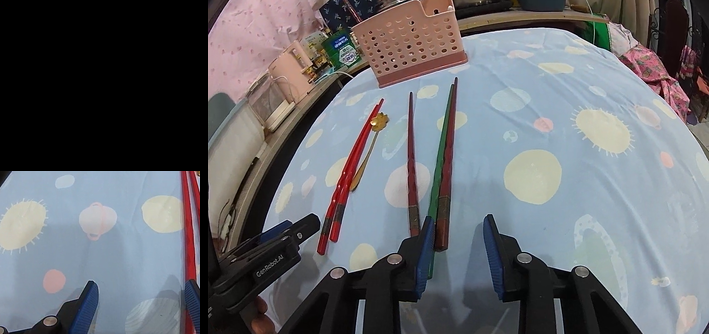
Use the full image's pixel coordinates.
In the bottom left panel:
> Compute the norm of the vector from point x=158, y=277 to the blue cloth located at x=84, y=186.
That's roughly 12.4 centimetres.
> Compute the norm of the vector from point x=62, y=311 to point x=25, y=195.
That's roughly 16.2 centimetres.
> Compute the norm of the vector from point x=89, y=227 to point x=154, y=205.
That's roughly 6.4 centimetres.
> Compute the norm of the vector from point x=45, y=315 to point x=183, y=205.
That's roughly 15.6 centimetres.
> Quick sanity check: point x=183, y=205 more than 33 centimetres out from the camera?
no
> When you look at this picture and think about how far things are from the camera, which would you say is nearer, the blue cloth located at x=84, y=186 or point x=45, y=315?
Pretty sure it's point x=45, y=315.
